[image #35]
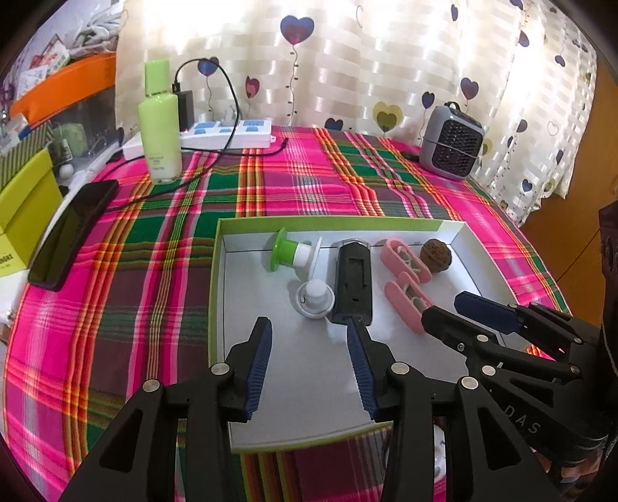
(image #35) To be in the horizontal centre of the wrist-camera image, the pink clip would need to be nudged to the left.
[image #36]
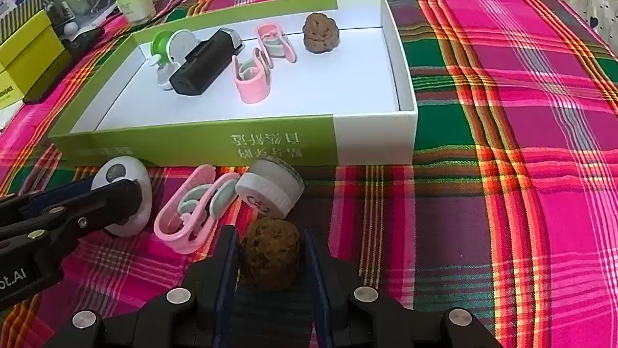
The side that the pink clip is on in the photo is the left.
